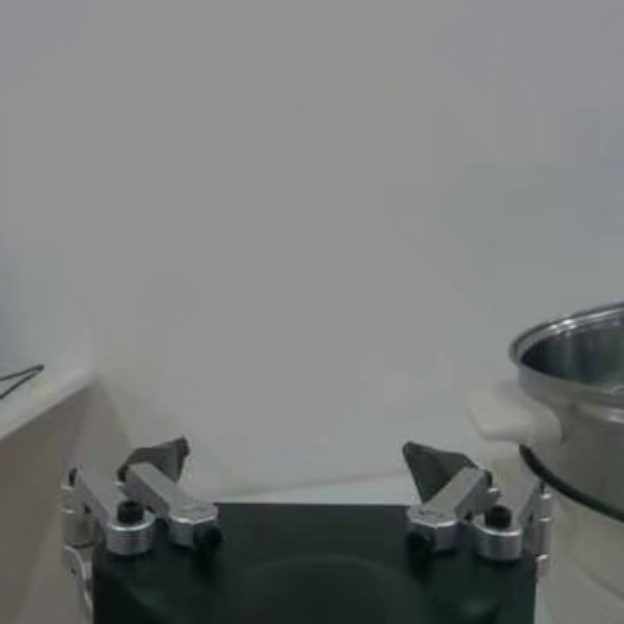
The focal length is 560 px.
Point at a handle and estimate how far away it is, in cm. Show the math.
Pixel: (509, 416)
Edge pixels: (470, 412), (553, 412)
Apparent size = 553 − 470 = 83 px
True size ≈ 5.1 cm
Distance from the camera = focal length × true size / apparent size = 560 × 5.1 / 83 = 34.4 cm
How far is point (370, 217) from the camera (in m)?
0.693
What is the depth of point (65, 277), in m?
0.767
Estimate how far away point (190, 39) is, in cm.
70.2
